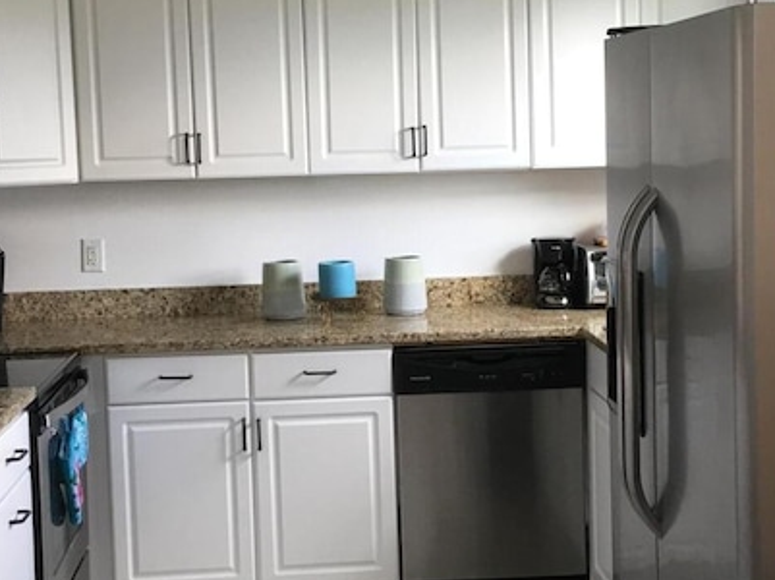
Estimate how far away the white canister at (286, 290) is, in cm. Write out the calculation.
Endpoints: (283, 260), (283, 321)
True size ≈ 20.8 cm
Size in pixels = 321 − 260 = 61 px
Focal length ≈ 1270 px
Distance from the camera = focal length × true size ÷ size in pixels = 1270 × 20.8 ÷ 61 = 433.0 cm
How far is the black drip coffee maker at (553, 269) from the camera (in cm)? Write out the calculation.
Endpoints: (553, 237), (555, 308)
True size ≈ 25.0 cm
Size in pixels = √((555 − 553)² + (308 − 237)²) = 71 px
Distance from the camera = focal length × true size ÷ size in pixels = 1270 × 25.0 ÷ 71 = 447.2 cm
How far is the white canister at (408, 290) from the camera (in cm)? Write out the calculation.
Endpoints: (405, 256), (405, 318)
True size ≈ 21.3 cm
Size in pixels = 318 − 256 = 62 px
Distance from the camera = focal length × true size ÷ size in pixels = 1270 × 21.3 ÷ 62 = 436.3 cm
